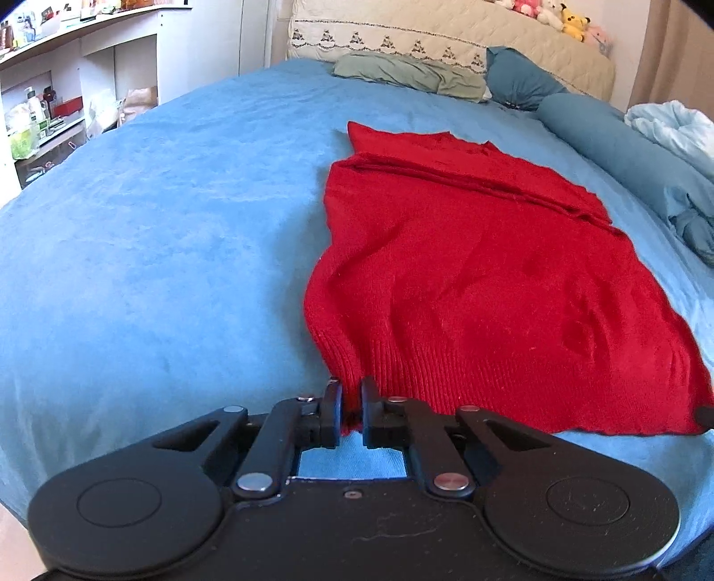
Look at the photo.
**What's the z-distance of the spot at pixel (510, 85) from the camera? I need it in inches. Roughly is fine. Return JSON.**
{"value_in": 46}

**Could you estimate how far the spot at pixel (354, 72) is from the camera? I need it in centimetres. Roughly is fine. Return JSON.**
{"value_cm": 104}

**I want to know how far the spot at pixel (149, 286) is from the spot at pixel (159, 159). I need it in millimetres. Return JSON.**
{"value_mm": 251}

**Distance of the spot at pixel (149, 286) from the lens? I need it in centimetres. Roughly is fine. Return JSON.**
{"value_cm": 19}

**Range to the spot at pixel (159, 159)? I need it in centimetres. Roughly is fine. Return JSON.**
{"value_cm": 34}

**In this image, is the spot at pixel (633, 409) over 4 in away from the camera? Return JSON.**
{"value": true}

